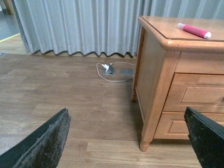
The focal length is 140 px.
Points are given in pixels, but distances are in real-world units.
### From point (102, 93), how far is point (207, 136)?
37.9 inches.

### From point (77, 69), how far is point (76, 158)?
34.6 inches.

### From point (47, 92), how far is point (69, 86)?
6.2 inches.

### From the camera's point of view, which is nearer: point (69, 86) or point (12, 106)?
Point (12, 106).

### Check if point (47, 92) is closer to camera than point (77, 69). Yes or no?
Yes.

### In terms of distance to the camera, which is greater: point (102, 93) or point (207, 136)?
Point (102, 93).

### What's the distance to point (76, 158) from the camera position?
24.2 inches.

